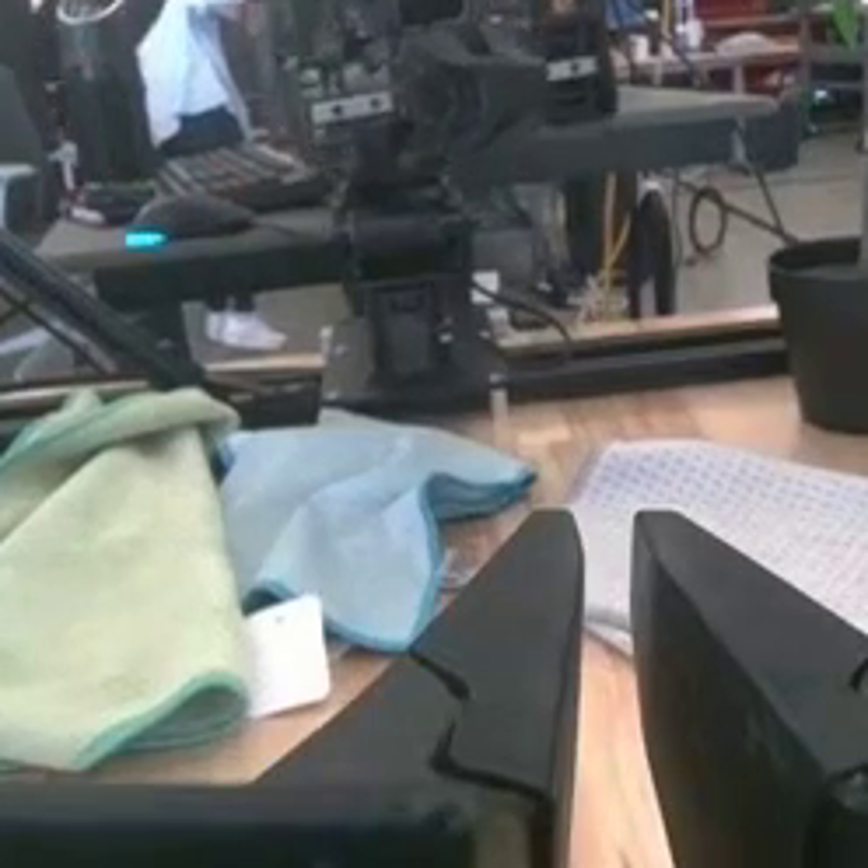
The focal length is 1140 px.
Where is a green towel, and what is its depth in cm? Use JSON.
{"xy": [36, 649], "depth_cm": 48.1}
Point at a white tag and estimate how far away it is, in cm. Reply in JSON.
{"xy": [285, 631], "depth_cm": 46.7}
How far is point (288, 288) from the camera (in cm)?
114.7
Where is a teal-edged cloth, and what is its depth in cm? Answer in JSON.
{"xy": [344, 491], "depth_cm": 59.7}
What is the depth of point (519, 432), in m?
0.729
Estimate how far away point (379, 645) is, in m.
0.476
